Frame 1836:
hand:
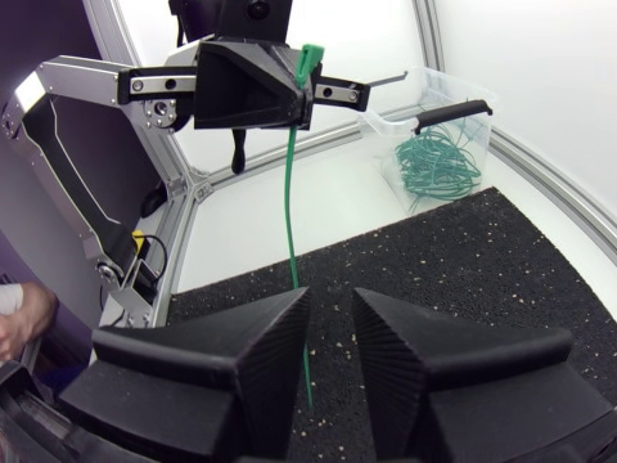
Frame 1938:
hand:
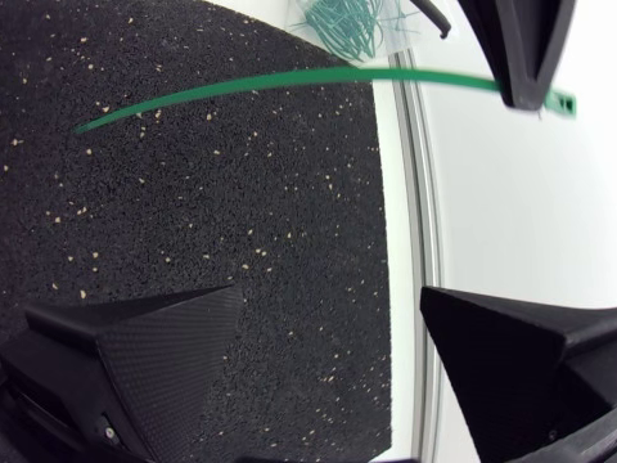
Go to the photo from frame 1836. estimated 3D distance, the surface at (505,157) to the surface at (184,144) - 75.4 cm.
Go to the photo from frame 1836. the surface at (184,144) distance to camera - 69.6 cm.
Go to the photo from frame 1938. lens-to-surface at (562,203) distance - 29.3 cm.
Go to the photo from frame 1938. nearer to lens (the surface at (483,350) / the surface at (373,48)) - The surface at (483,350).
